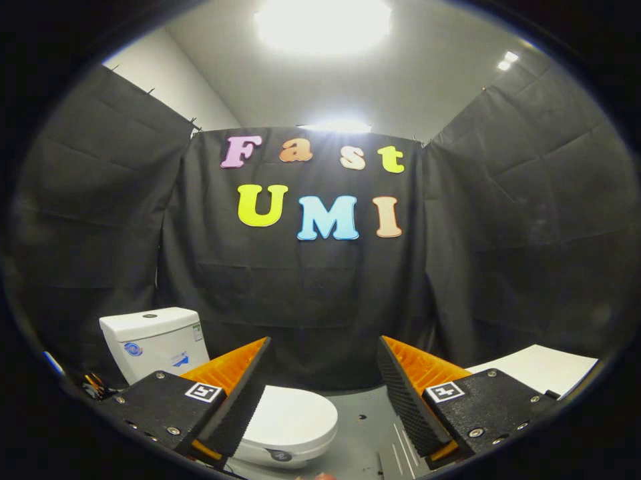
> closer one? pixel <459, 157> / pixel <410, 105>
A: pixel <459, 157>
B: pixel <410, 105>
A
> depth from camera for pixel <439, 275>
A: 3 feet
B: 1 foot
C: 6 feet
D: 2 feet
A
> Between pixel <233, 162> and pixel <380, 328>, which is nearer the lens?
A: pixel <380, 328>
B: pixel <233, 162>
A
